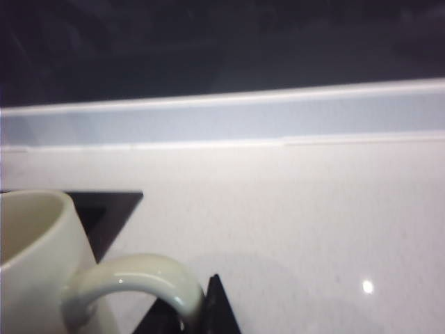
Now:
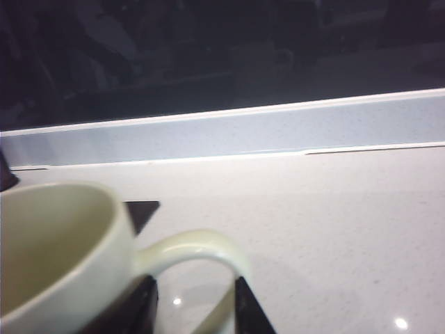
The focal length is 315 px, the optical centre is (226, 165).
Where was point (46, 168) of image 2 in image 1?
[25, 150]
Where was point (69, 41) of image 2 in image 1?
[44, 21]
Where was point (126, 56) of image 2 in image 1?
[105, 38]
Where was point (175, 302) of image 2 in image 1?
hidden
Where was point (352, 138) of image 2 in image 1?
[328, 129]
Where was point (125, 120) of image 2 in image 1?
[106, 104]
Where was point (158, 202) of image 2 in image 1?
[141, 193]
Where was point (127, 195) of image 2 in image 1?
[110, 184]
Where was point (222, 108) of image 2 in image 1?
[204, 94]
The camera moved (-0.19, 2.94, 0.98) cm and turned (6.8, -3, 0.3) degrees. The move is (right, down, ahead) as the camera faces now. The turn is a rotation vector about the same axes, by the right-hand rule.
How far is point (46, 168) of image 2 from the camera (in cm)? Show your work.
Same point in image 1: (25, 150)
Lens distortion: small
Without the rotation = (25, 150) rotated by (-6.8, 3, -0.3) degrees = (47, 188)
Disparity in y = 188 - 168 = 20 px
Pixels from centre = 188 - 165 = 23 px
Depth = (focal length * move down - pixels from centre * move ahead) / disparity = (315 * 2.94 - 23 * 0.98) / 20 = (926.1 - 22.54) / 20 = 903.56 / 20 = 45.2 cm
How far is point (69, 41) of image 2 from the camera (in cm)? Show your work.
Same point in image 1: (44, 21)
Lens distortion: small
Without the rotation = (44, 21) rotated by (-6.8, 3, -0.3) degrees = (72, 68)
Disparity in y = 68 - 41 = 27 px
Pixels from centre = 68 - 165 = -97 px
Depth = (focal length * move down - pixels from centre * move ahead) / disparity = (315 * 2.94 - (-97) * 0.98) / 27 = (926.1 - (-95.06)) / 27 = 1021.16 / 27 = 37.8 cm
